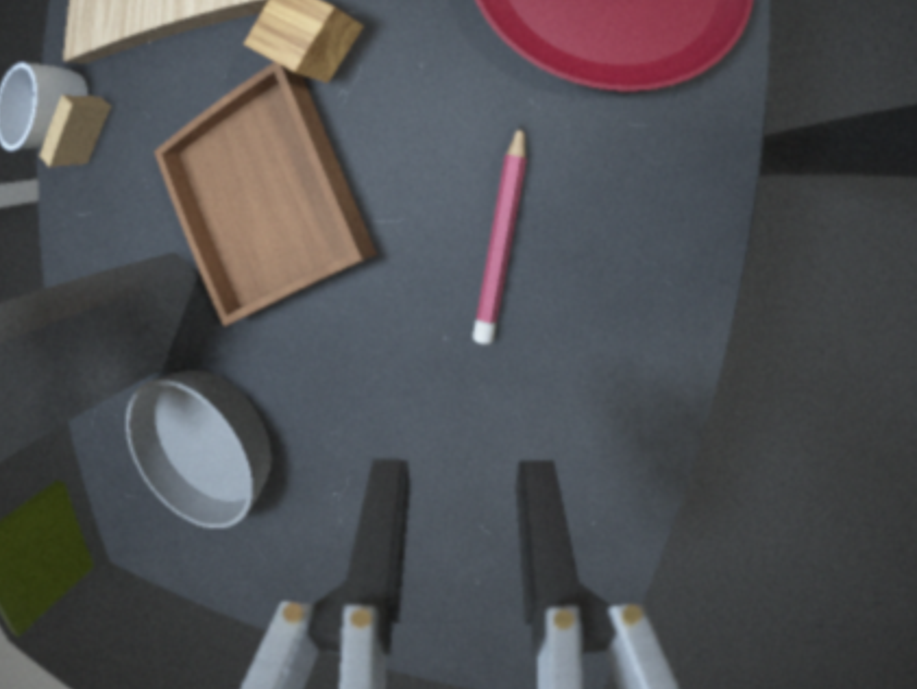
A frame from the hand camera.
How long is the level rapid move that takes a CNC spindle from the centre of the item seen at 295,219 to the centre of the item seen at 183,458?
About 185 mm.
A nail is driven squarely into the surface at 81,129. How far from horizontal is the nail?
About 0 deg.
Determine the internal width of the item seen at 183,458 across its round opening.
About 112 mm.
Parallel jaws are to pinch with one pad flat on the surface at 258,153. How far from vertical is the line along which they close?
About 0 deg.
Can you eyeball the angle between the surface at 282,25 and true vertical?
About 90 deg.
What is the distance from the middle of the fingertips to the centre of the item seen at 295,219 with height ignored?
About 171 mm.
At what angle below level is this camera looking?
About 69 deg.
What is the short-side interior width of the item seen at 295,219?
About 94 mm.
